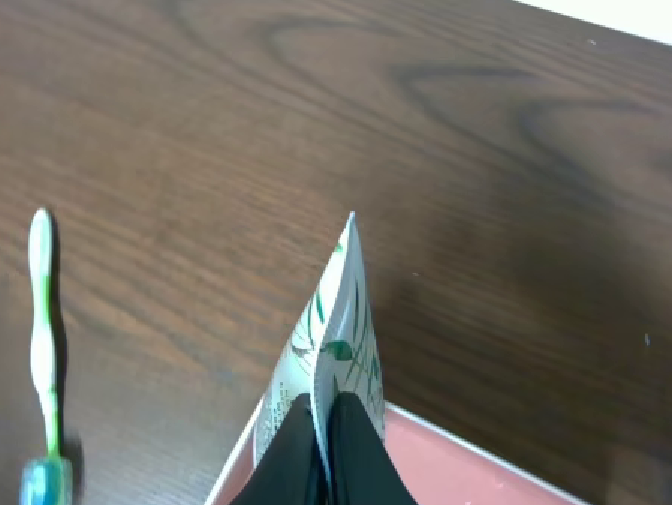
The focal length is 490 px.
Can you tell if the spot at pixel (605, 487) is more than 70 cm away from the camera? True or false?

false

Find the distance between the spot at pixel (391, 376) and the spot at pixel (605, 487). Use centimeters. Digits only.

13.4

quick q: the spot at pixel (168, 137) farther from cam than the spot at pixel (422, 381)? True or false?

true

